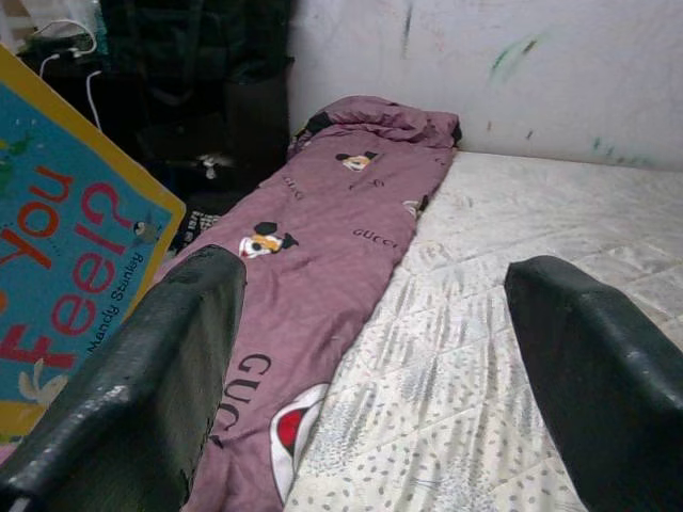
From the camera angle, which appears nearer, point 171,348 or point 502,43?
point 171,348

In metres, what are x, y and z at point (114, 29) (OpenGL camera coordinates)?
(-0.587, 0.575, -1.118)

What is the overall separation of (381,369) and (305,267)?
0.260m

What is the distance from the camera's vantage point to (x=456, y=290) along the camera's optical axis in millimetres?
758

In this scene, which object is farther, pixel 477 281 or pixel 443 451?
pixel 477 281

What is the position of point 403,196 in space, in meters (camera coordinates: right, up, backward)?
(0.143, 0.128, -1.009)

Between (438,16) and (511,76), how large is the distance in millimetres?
273

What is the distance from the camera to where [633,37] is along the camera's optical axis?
3.685ft

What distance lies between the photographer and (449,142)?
127.7cm

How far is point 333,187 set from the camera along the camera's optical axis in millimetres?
1081

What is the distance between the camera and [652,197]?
3.520ft

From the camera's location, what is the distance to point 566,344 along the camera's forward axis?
0.252 ft

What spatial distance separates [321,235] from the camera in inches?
34.94

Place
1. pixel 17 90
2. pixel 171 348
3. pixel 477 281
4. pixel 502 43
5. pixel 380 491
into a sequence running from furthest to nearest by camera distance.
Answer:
pixel 502 43 > pixel 477 281 > pixel 380 491 > pixel 17 90 > pixel 171 348

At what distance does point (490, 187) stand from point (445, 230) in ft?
0.919

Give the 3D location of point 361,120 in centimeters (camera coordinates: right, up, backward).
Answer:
(6.0, 41.8, -137.3)

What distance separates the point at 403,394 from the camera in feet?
1.873

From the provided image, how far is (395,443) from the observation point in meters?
0.510

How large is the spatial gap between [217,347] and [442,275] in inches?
29.33

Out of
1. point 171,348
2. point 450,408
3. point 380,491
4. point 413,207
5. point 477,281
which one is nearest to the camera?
point 171,348

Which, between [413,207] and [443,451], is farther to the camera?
[413,207]

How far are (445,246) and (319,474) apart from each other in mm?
533

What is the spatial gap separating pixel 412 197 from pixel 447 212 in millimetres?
88
